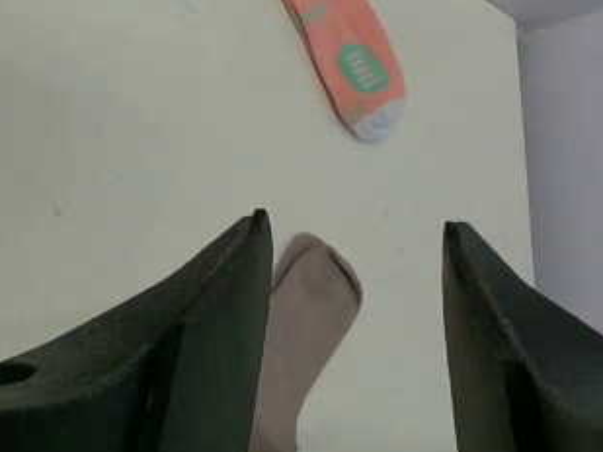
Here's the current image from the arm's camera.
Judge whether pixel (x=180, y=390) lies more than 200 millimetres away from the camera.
no
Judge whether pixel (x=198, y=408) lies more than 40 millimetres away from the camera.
yes
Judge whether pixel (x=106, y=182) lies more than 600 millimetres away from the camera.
no
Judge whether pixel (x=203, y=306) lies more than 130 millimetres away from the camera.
no
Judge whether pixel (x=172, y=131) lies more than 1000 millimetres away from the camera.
no
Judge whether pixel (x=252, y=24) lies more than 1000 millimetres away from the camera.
no
